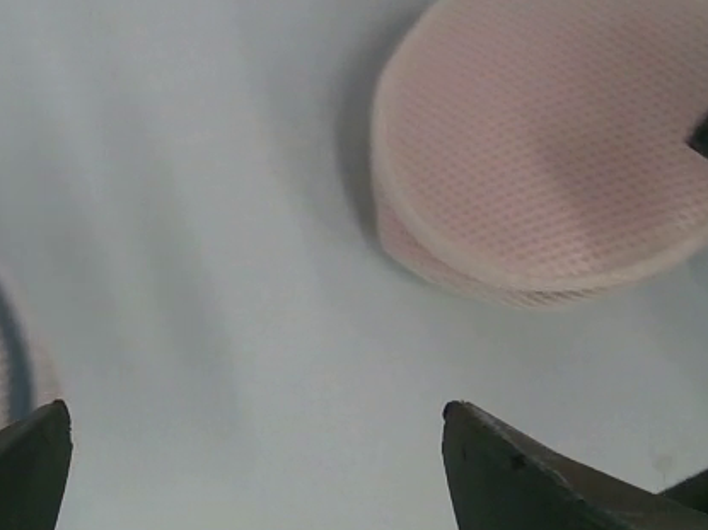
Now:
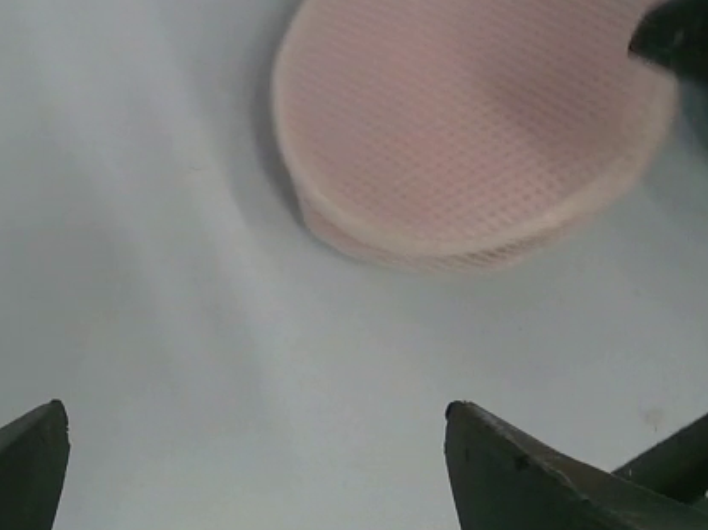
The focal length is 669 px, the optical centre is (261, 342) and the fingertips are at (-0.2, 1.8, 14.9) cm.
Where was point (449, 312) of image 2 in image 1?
[492, 344]
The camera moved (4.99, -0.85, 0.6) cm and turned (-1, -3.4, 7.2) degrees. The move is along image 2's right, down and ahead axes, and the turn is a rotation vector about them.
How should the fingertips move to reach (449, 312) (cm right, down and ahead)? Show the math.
Same point in image 1: (492, 344)
Lens distortion: small
Without the rotation = (492, 344) rotated by (1, 3.4, -7.2) degrees = (535, 300)
Parallax in x = 535 - 449 = 86 px
Pixels from centre = 535 - 261 = 274 px
Depth = (focal length * move right - pixels from centre * move ahead) / parallax = (669 * 4.99 - 274 * 0.6) / 86 = (3338.31 - 164.4) / 86 = 3173.91 / 86 = 36.9 cm
Right of the camera = (x - centre x) * depth / focal length = (449 - 261) * 36.9 / 669 = 10.4 cm
Down from the camera = (y - centre y) * depth / focal length = (312 - 342) * 36.9 / 669 = -1.7 cm
From the fingertips = (right, down, depth) - fingertips = (10.4, -1.7, 36.9) - (-0.2, 1.8, 14.9) = (10.6, -3.5, 22.0) cm
Would the fingertips close on that exact spot? no
